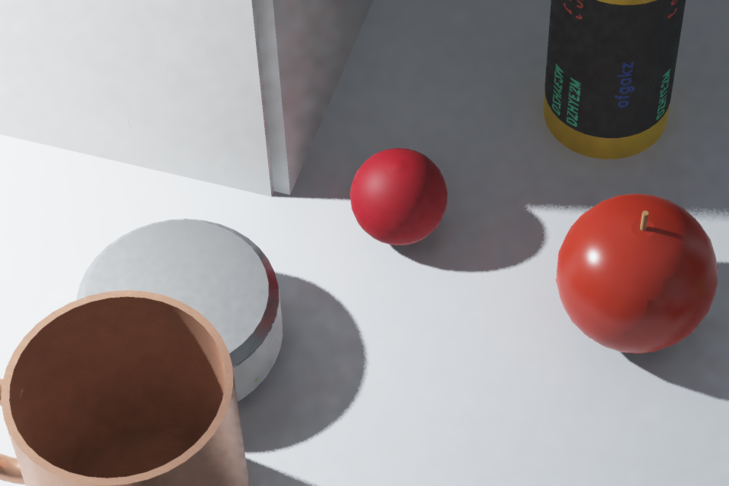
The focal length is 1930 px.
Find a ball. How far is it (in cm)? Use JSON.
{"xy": [399, 196], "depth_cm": 82.6}
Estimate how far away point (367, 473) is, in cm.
78.8
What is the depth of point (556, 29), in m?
0.844
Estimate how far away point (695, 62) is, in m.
0.920
